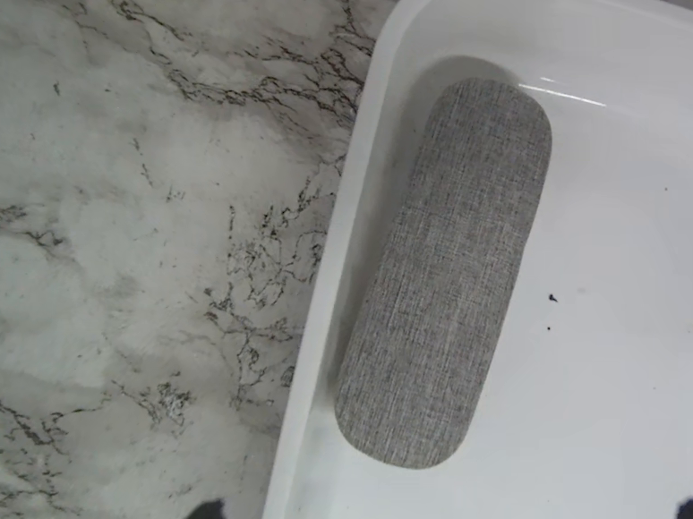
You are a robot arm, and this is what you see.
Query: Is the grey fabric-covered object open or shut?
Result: It looks shut, with no opening visible from above.
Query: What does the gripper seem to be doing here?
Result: It may be about to pick up the grey object or have just put it down, but one photo can't settle which.
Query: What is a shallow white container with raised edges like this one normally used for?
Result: Holding or carrying things
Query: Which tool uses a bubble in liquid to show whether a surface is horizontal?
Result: A spirit level
Query: Any idea how wide the grey case at pixel (442, 268) is in m? A rough figure will do. Use a full sentence.
Result: The width of the grey case at pixel (442, 268) is 0.06 m.
Query: The grey case at pixel (442, 268) or the white tray at pixel (677, 343): which one is nearer the camera? Use a full sentence.
Result: Out of the grey case at pixel (442, 268) and the white tray at pixel (677, 343), closest to the camera is the grey case.
